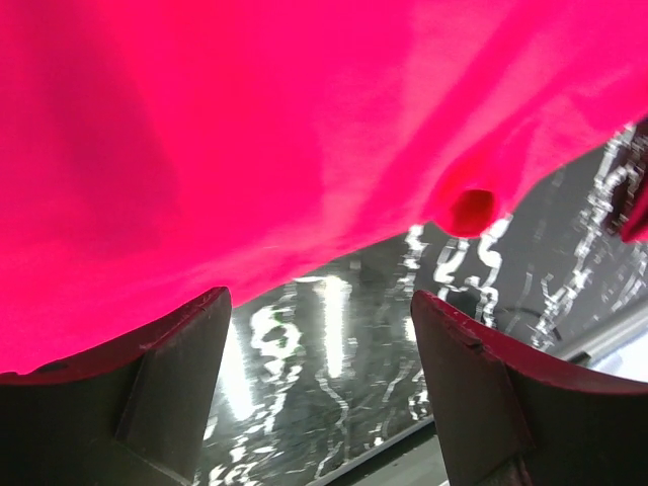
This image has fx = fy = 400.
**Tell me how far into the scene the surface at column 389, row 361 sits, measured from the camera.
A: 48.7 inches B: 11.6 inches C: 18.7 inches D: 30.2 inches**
B

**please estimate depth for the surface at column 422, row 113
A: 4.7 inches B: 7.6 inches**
B

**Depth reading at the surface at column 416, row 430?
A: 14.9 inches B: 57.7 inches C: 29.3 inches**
A

